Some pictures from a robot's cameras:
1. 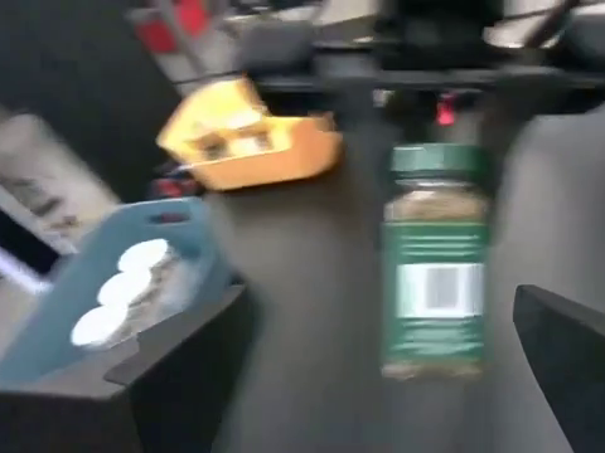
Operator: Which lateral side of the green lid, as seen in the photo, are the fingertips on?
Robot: left
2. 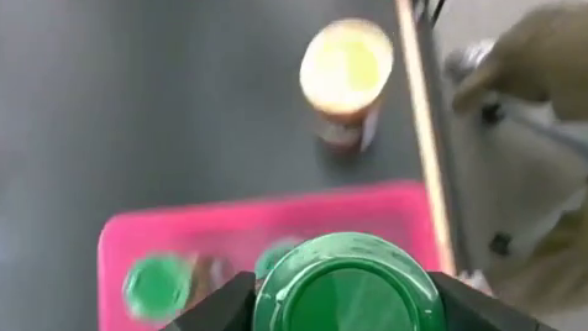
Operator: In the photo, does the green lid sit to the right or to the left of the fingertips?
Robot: left
